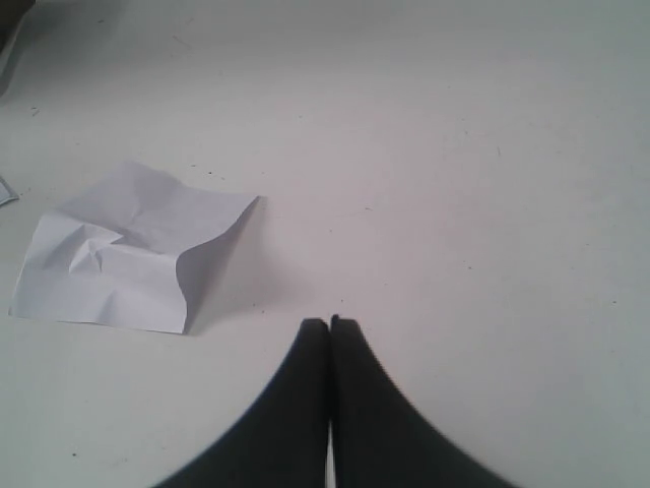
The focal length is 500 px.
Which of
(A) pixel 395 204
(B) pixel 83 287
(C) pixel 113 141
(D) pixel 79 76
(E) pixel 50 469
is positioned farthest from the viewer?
(D) pixel 79 76

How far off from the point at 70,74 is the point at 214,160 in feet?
0.689

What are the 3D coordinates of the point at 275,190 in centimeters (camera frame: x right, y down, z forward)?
(-3.4, -2.2, 36.0)

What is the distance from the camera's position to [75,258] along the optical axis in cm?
29.9

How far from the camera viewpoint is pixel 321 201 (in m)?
0.351

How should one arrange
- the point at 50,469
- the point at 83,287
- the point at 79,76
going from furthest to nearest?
the point at 79,76, the point at 83,287, the point at 50,469

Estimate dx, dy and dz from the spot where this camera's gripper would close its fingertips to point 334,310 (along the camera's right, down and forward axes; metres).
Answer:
(0.005, 0.019, 0.164)

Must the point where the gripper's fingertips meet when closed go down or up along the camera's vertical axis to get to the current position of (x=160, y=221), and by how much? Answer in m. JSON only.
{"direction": "up", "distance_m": 0.032}

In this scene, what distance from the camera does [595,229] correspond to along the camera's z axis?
327mm

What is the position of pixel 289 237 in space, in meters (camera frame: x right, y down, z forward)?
(-0.022, 0.010, 0.326)

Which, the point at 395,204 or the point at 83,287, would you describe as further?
the point at 395,204

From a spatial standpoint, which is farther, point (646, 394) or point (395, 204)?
point (395, 204)

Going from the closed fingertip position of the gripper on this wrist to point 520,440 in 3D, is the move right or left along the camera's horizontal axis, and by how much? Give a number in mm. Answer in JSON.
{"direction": "right", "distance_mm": 88}

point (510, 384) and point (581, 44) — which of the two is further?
point (581, 44)

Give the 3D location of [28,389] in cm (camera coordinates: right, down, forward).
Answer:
(-14.8, 8.5, 25.4)

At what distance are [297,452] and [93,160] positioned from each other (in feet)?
1.233

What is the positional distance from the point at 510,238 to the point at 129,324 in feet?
0.775

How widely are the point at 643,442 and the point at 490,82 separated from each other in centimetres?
32.9

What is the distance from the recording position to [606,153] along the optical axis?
0.386 metres

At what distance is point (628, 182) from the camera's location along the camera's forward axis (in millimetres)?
360

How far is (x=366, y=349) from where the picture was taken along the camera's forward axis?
9.9 cm

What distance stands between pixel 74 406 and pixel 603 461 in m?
0.247

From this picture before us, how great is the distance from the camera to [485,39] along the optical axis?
52.6 centimetres

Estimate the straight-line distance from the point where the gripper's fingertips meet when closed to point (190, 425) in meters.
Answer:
0.150

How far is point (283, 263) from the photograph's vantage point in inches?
12.19

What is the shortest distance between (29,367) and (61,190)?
0.146m

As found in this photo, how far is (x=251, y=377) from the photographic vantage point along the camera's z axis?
0.837 feet
